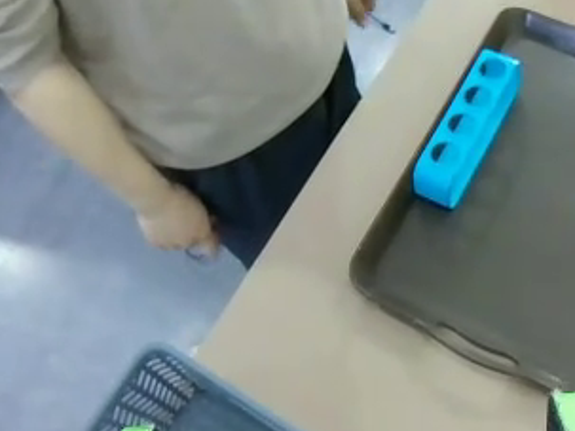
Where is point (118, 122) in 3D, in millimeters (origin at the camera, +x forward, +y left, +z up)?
(740, 185, 103)

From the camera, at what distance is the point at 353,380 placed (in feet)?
2.085

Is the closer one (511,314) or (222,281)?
(511,314)

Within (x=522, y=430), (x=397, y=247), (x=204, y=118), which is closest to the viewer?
(x=522, y=430)

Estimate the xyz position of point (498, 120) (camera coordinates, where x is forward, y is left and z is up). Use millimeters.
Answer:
(699, -221, 100)

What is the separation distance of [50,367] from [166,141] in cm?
115.7

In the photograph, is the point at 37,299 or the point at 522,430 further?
the point at 37,299

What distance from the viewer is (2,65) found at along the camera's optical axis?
0.599 m

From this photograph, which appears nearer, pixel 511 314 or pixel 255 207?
pixel 511 314

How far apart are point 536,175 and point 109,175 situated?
1.505 feet

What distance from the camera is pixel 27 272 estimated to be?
185.3 cm

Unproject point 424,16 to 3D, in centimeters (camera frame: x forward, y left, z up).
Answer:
(80.2, -16.5, 24.2)

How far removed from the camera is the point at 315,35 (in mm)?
772

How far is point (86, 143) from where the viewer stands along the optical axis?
698 millimetres

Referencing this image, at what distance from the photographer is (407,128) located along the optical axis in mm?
739

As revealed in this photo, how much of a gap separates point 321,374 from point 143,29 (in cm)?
37.1

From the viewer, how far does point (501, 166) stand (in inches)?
27.33

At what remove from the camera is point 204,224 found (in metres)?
0.881

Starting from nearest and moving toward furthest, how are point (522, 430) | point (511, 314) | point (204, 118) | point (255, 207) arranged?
point (522, 430) < point (511, 314) < point (204, 118) < point (255, 207)

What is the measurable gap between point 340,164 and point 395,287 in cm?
15.2

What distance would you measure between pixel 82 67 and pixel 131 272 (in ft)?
3.807

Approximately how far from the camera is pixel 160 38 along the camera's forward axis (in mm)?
650

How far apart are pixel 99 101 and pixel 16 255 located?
133.7 centimetres
